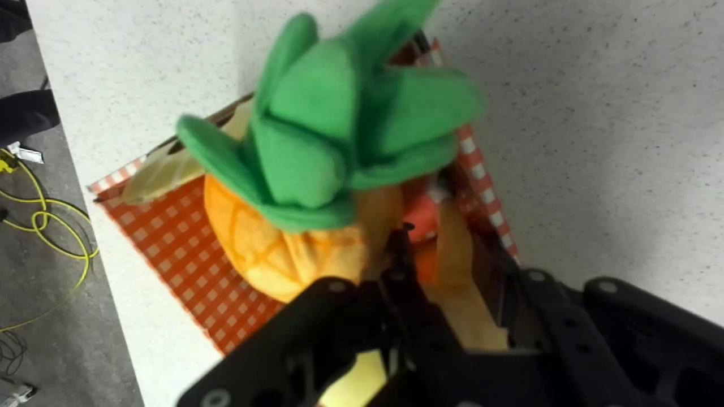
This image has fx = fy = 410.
Which is at less depth: the spot at pixel <688, 146> or the orange plush toy located at <271, 243>? Return JSON. Answer: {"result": "orange plush toy located at <271, 243>"}
Let me know the depth of the spot at pixel <49, 332>. Answer in centimetres. No need to be exact. Return JSON. Answer: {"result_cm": 228}
Which is nearer in depth, the spot at pixel <578, 151> or the spot at pixel <56, 249>? Return JSON. Answer: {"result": "spot at pixel <578, 151>"}
If I drew a straight line from the orange plush toy located at <271, 243> to the spot at pixel <688, 146>, how long would it be? Answer in centimetres. No need to be exact. Return JSON. Answer: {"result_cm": 22}
Looking at this photo, would you say the spot at pixel <35, 291> is nearer to the camera than the spot at pixel <481, 132>? Return JSON. Answer: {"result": false}
How far from the camera would you say the spot at pixel <705, 155> is? Answer in centimetres. No need to be exact. Return JSON. Answer: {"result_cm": 22}
